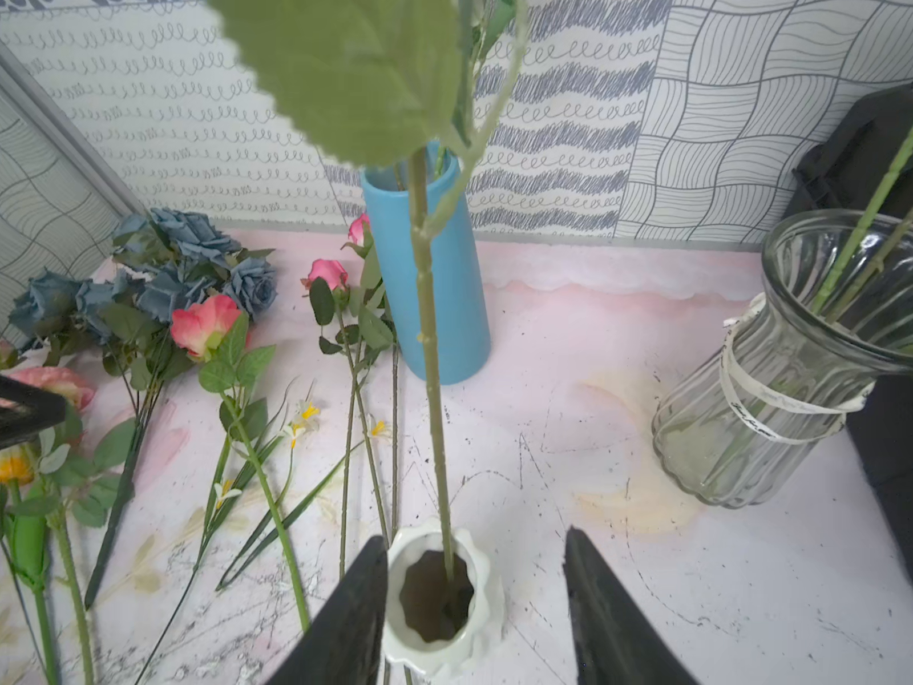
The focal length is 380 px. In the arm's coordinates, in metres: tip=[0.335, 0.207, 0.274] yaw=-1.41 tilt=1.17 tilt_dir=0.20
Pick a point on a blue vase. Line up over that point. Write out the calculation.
Blue vase: pixel (455, 267)
Where the gripper would land: (489, 602)
Gap right in the image ≈ -0.024 m
Gap up in the image ≈ 0.214 m
Image right, in the arm's axes = (cos(yaw), sin(yaw)) = (cos(-1.41), sin(-1.41)) = (0.160, -0.987)
Image up, in the arm's axes = (-sin(yaw), cos(yaw)) = (0.987, 0.160)
Move = gap right × image right + gap up × image up = -0.024 × (0.160, -0.987) + 0.214 × (0.987, 0.160) = (0.207, 0.058) m
Goal = tip + move = (0.335, 0.207) + (0.207, 0.058) = (0.542, 0.265) m
Length of the move = √(0.207² + 0.058²) = 0.215 m
Lined up before moving (within 0.02 m)? 0.215 ≥ 0.02, so no
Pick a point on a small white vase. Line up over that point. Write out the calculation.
Small white vase: pixel (436, 660)
Where the gripper would land: (489, 602)
Gap right in the image ≈ -0.020 m
Gap up in the image ≈ -0.017 m
Image right, in the arm's axes = (cos(yaw), sin(yaw)) = (cos(-1.41), sin(-1.41)) = (0.160, -0.987)
Image up, in the arm's axes = (-sin(yaw), cos(yaw)) = (0.987, 0.160)
Move = gap right × image right + gap up × image up = -0.020 × (0.160, -0.987) + (-0.017) × (0.987, 0.160) = (-0.020, 0.017) m
Goal = tip + move = (0.335, 0.207) + (-0.020, 0.017) = (0.315, 0.224) m
Length of the move = √((-0.020)² + 0.017²) = 0.026 m
Lined up before moving (within 0.02 m)? 0.026 ≥ 0.02, so no
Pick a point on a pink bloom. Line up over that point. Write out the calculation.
Pink bloom: pixel (204, 322)
Where the gripper would land: (489, 602)
Gap right in the image ≈ -0.314 m
Gap up in the image ≈ 0.257 m
Image right, in the arm's axes = (cos(yaw), sin(yaw)) = (cos(-1.41), sin(-1.41)) = (0.160, -0.987)
Image up, in the arm's axes = (-sin(yaw), cos(yaw)) = (0.987, 0.160)
Move = gap right × image right + gap up × image up = -0.314 × (0.160, -0.987) + 0.257 × (0.987, 0.160) = (0.203, 0.351) m
Goal = tip + move = (0.335, 0.207) + (0.203, 0.351) = (0.538, 0.558) m
Length of the move = √(0.203² + 0.351²) = 0.405 m
Lined up before moving (within 0.02 m)? 0.405 ≥ 0.02, so no
